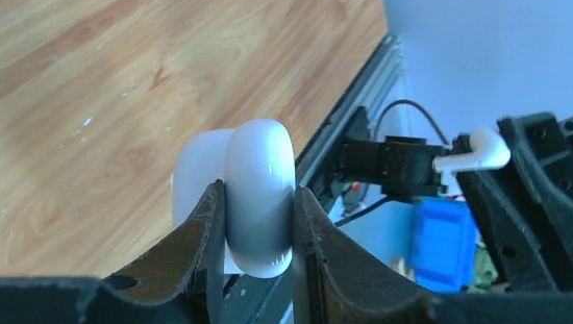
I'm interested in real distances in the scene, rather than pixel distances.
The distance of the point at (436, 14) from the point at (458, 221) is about 0.455 metres.
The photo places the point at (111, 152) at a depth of 0.338 metres.
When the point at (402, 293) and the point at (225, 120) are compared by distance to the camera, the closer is the point at (402, 293).
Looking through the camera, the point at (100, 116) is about 0.325 metres away.
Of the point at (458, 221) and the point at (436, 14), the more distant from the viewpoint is the point at (458, 221).
